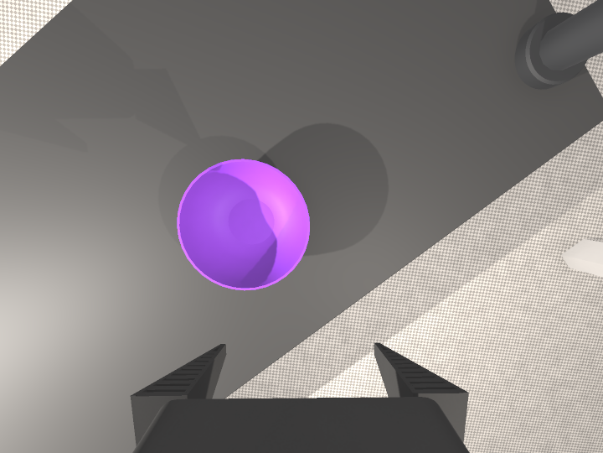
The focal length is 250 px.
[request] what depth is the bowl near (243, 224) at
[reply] Approx. 37.5 cm
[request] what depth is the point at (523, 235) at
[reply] Approx. 126.6 cm
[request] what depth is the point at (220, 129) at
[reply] Approx. 36.0 cm
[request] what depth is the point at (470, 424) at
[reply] Approx. 140.7 cm
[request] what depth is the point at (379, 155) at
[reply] Approx. 37.0 cm
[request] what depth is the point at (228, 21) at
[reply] Approx. 34.1 cm
